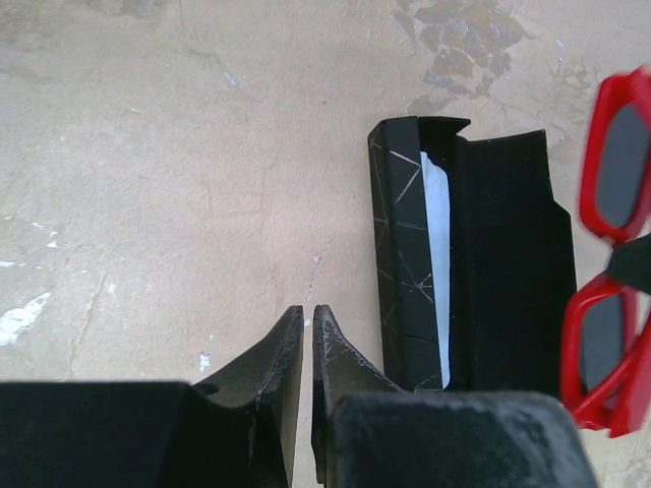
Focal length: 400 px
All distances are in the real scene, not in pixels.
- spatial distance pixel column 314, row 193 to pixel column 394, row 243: 0.054 metres
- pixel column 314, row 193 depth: 0.222 metres
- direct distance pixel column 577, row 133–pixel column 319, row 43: 0.190 metres
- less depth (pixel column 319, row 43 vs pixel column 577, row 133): pixel column 319, row 43
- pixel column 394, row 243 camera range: 0.201 metres
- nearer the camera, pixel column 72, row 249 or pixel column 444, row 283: pixel column 72, row 249
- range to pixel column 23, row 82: 0.188 metres
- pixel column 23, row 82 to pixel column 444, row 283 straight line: 0.240 metres
